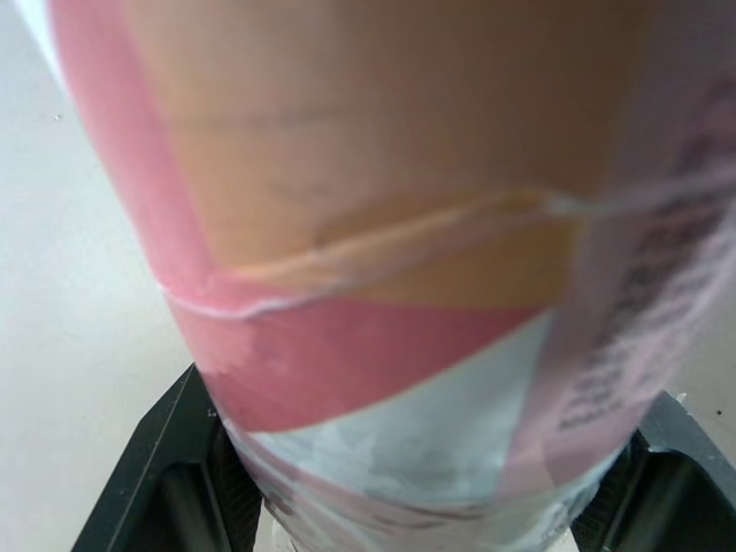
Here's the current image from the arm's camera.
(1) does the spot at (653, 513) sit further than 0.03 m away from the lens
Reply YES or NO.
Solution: YES.
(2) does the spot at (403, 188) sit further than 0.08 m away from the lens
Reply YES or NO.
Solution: NO.
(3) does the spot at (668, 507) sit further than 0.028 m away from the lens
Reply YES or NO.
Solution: YES.
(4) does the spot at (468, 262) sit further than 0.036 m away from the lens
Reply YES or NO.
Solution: YES.
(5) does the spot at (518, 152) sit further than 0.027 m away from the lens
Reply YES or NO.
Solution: YES.
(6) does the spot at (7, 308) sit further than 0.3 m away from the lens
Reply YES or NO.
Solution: NO.
